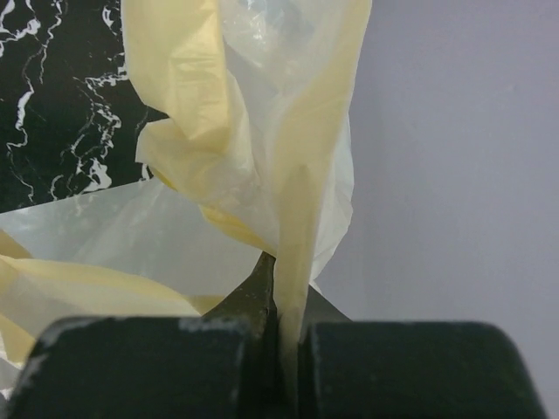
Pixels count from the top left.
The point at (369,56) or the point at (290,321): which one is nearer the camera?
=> The point at (290,321)
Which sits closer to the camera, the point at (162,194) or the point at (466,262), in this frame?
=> The point at (466,262)
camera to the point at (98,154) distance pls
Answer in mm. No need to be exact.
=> 433 mm
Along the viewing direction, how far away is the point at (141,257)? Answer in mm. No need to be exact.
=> 443 mm
